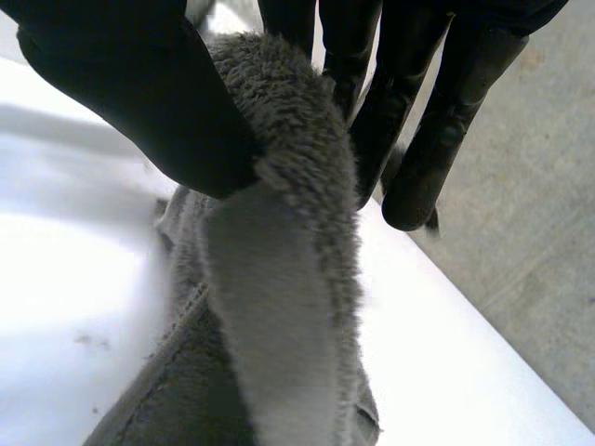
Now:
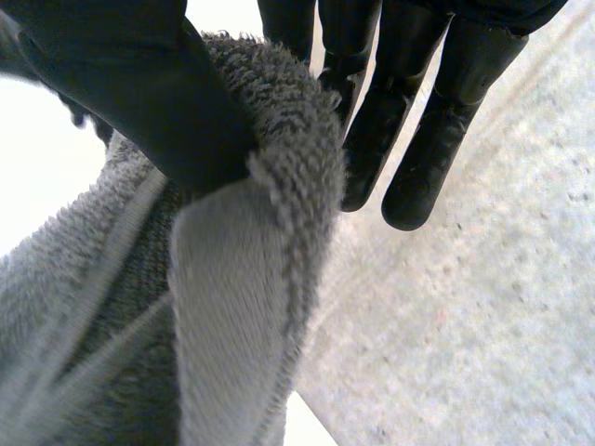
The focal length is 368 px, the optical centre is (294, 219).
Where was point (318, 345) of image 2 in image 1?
[528, 292]
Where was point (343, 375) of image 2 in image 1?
[562, 325]
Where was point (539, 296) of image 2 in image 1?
out of view
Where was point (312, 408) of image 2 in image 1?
[522, 354]
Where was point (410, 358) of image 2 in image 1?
out of view
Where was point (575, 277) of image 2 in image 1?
out of view
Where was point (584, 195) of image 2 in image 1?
out of view
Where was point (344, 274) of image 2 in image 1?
[562, 217]
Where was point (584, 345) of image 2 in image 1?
out of view
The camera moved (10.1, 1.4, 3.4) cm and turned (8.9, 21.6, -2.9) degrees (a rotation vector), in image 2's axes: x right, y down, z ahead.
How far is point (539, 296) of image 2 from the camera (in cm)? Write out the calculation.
In image 1: out of view, so can't triangulate
Depth ≈ 56.2 cm
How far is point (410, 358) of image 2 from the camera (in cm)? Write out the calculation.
In image 1: out of view, so can't triangulate
Depth ≈ 62.3 cm
